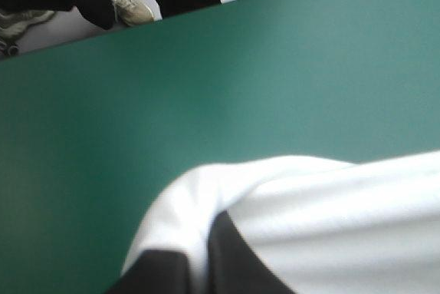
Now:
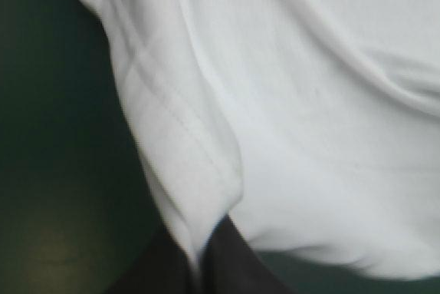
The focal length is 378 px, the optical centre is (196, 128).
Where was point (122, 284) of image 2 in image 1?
on the gripper
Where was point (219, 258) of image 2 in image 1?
on the gripper
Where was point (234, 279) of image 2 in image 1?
on the gripper
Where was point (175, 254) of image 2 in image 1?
on the gripper
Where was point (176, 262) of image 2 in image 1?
on the gripper
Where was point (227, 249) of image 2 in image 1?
on the gripper
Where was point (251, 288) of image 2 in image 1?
on the gripper
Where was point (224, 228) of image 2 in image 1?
on the gripper
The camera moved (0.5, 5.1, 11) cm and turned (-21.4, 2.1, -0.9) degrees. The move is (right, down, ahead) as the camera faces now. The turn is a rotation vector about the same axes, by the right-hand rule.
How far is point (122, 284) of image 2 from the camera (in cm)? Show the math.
Same point in image 1: it moves with the camera, so can't triangulate
Depth by eye ≈ 7.4 cm
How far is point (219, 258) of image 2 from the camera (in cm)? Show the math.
Same point in image 1: it moves with the camera, so can't triangulate
Depth by eye ≈ 8.3 cm
